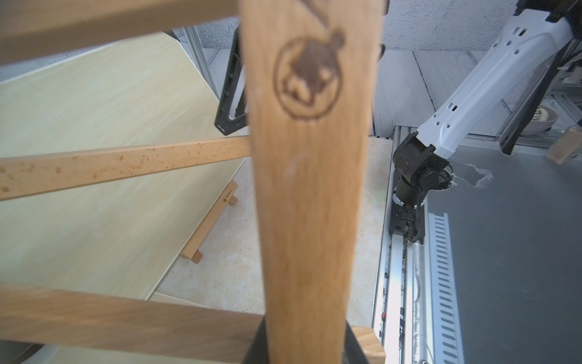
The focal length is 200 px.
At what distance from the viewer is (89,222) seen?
10.99 inches

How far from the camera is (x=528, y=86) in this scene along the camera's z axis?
21.53 inches

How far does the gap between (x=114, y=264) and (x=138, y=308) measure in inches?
11.21

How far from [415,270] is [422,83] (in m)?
0.53

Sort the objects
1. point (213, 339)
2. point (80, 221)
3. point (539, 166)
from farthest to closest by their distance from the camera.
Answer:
point (539, 166), point (80, 221), point (213, 339)

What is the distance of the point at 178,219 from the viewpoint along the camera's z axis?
395 millimetres

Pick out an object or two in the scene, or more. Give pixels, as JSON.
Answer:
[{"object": "cross bar", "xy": [309, 189]}]

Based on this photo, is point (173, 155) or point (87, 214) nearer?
point (173, 155)

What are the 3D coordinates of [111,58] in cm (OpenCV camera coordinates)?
(-29.7, -20.0, 32.2)

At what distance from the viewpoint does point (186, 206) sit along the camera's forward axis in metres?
0.41

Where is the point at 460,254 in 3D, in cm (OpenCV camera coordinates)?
(32.0, 11.4, 40.1)

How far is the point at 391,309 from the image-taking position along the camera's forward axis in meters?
0.35

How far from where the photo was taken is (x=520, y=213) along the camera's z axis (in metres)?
0.45

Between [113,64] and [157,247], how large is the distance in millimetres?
288

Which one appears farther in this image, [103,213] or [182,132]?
[182,132]

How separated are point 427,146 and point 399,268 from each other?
0.22 meters

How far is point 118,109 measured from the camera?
32.3cm

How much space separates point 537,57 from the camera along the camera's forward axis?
0.28 m
